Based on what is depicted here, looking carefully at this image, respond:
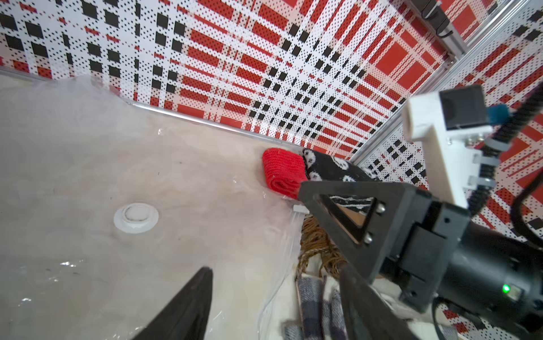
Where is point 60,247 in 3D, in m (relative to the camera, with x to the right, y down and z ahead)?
(-0.260, 0.091, 0.232)

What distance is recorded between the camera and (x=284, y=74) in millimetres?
526

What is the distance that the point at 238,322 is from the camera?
270mm

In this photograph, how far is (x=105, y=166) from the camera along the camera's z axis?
1.043 ft

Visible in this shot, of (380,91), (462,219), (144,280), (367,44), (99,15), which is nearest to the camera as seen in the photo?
(462,219)

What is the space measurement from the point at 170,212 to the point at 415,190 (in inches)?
13.20

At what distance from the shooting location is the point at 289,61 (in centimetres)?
50.2

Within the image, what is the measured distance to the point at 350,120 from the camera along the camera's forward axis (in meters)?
0.702

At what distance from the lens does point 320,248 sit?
397 millimetres

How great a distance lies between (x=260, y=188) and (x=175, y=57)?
13.43 inches

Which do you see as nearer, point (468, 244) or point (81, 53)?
point (468, 244)

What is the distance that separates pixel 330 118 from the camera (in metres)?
0.675

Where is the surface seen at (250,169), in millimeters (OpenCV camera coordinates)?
(-56, 3, 482)

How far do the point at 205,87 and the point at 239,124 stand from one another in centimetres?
14.5

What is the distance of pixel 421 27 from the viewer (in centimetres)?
51.4

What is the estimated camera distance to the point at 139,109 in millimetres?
443

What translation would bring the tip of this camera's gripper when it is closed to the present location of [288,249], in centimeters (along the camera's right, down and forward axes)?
(3.3, 10.5, 29.3)

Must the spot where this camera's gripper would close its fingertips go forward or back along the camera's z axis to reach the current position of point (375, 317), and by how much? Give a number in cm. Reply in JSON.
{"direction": "back", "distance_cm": 3.2}

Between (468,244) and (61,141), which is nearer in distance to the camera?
(468,244)

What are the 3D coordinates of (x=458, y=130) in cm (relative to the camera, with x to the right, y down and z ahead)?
(13.3, -2.5, 13.6)

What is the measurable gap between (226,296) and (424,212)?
0.278 metres

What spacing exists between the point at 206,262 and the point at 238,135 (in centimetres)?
33.4

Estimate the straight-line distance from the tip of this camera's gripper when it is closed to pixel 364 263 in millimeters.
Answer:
72

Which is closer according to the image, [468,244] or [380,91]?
[468,244]

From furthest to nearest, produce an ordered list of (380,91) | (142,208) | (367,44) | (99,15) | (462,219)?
(380,91) > (367,44) > (99,15) > (142,208) > (462,219)

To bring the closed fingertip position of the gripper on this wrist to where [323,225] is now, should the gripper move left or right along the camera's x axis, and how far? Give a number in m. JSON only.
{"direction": "right", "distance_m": 0.042}

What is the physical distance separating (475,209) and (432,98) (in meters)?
0.083
